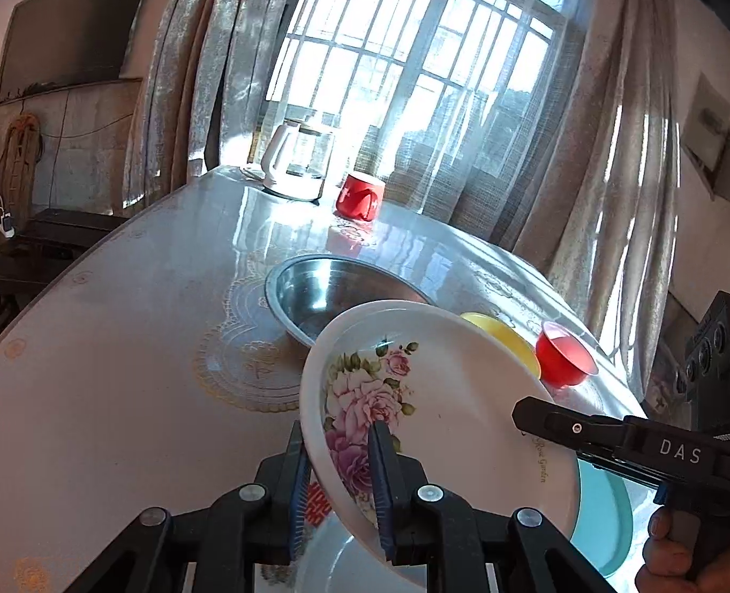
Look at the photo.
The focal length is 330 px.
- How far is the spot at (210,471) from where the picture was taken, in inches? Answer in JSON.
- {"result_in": 6.6}
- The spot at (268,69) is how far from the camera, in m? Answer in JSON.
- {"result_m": 0.877}
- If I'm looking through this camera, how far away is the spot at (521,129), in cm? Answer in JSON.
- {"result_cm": 105.1}
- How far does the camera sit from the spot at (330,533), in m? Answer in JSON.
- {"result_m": 0.145}
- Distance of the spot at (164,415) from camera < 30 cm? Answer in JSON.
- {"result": true}
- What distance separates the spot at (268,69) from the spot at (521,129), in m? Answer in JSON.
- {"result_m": 0.925}
